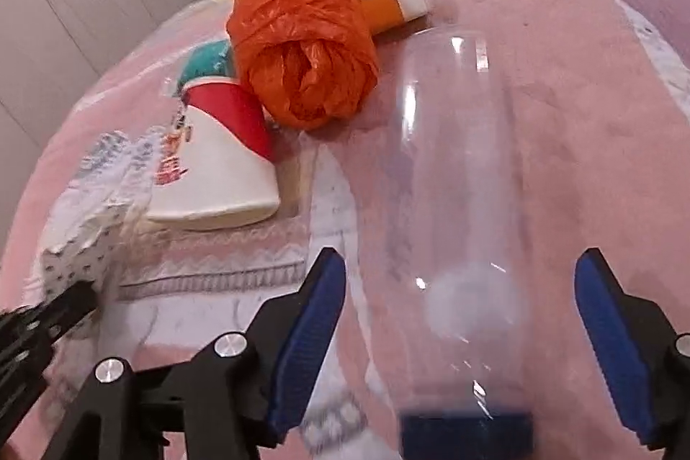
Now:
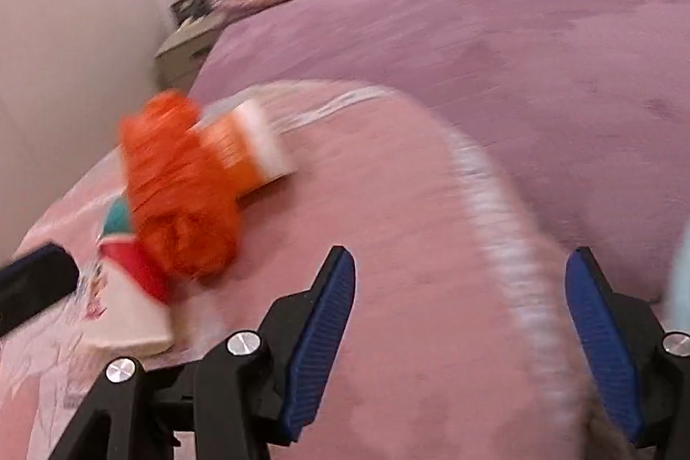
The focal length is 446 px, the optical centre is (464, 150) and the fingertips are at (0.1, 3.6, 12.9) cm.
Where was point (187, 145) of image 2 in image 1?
out of view
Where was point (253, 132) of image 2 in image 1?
out of view
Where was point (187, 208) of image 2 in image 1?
[320, 33]
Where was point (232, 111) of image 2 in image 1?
out of view
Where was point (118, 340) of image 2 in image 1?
[200, 209]
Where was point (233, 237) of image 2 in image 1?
[373, 73]
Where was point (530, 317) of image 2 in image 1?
out of view
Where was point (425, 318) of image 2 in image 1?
[624, 173]
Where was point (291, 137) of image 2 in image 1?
out of view
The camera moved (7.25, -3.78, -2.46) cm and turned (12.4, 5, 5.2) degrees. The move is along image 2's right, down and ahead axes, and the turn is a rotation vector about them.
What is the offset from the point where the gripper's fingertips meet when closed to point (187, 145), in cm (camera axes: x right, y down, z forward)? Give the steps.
Same point in image 1: out of view, so can't triangulate
Depth ≈ 22.9 cm
Right of the camera ≈ -16.5 cm
Down from the camera ≈ -0.3 cm
From the fingertips = (right, down, depth) - fingertips = (-16.5, -0.3, 22.9) - (0.1, 3.6, 12.9) = (-16.6, -3.9, 10.0) cm
Would the fingertips close on that exact spot? no
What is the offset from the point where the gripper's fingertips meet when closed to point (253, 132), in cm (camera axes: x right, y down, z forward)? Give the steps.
Same point in image 1: out of view, so can't triangulate
Depth ≈ 28.8 cm
Right of the camera ≈ -14.8 cm
Down from the camera ≈ -1.3 cm
From the fingertips = (right, down, depth) - fingertips = (-14.8, -1.3, 28.8) - (0.1, 3.6, 12.9) = (-14.9, -4.9, 15.9) cm
Would the fingertips close on that exact spot? no
